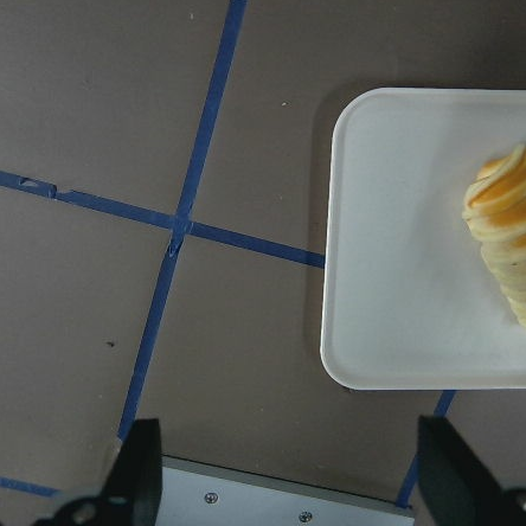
How far does the TCP still need to travel forward to reach the level of the cream-white rectangular tray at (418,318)? 9.8 in.
to reach the cream-white rectangular tray do the jaws go right? (Y/N) Y.
